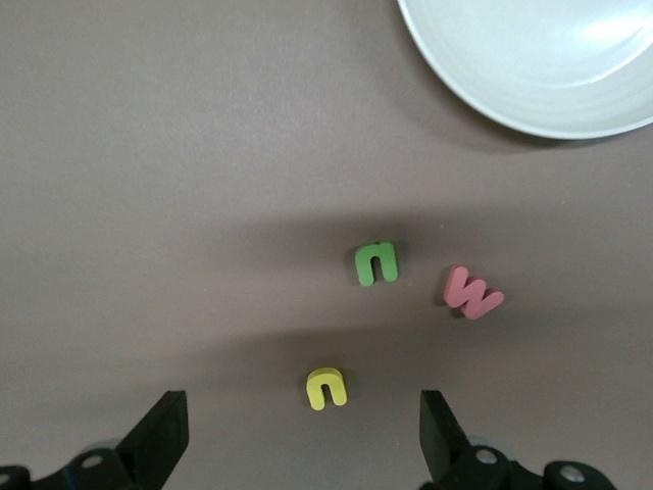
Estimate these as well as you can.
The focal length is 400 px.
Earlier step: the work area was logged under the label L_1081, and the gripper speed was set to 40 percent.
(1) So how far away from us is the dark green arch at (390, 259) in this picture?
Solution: The dark green arch at (390, 259) lies at roughly 23 centimeters from the camera.
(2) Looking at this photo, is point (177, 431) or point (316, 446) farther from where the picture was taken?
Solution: Of point (177, 431) and point (316, 446), the more distant from the viewpoint is point (316, 446).
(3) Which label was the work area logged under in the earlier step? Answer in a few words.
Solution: The label L_1081
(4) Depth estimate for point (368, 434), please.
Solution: Looking through the camera, point (368, 434) is about 26 centimeters away.
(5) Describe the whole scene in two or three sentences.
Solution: Three small letter-shaped pieces, one green, one pink and one yellow, lie on a plain greyish-brown surface. Part of a round white dish shows in the top right corner. Two black gripper fingers reach in from the bottom edge.
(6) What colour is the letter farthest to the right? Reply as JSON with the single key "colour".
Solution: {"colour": "pink"}
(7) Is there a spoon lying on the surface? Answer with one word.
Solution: No
